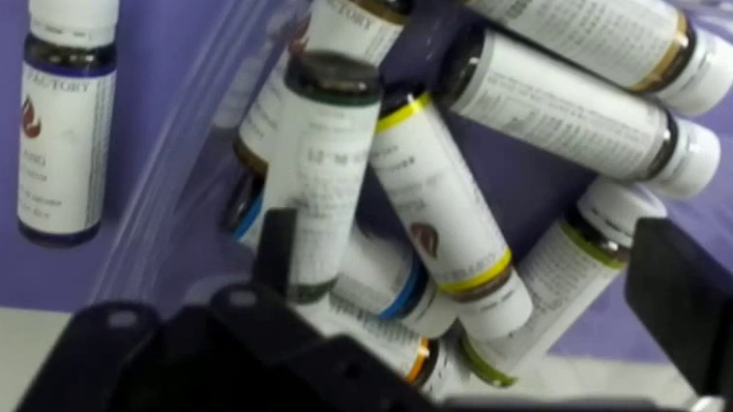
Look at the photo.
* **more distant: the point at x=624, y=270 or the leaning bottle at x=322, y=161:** The point at x=624, y=270.
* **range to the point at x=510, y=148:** 21.6cm.
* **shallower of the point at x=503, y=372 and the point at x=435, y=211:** The point at x=435, y=211.
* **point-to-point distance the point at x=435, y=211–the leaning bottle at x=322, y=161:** 3.8cm.
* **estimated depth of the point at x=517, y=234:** 23.2cm.
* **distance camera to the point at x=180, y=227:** 23.1cm.
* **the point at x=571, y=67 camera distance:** 18.7cm.
